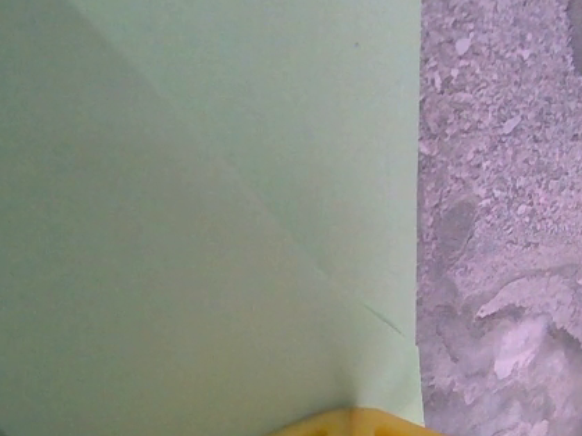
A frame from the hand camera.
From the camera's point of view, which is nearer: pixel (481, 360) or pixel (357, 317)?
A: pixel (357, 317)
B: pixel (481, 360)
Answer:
A
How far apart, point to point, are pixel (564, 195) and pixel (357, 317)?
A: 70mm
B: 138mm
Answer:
A
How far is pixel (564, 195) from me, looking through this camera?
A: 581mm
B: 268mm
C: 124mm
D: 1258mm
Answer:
C
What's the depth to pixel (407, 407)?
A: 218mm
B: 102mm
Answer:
B
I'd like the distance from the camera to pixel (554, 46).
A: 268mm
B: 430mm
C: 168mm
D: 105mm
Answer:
D
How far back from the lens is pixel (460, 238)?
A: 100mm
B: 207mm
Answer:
A
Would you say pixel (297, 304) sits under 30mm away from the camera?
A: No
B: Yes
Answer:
A
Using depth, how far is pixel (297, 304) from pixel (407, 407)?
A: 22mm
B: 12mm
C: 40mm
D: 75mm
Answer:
C
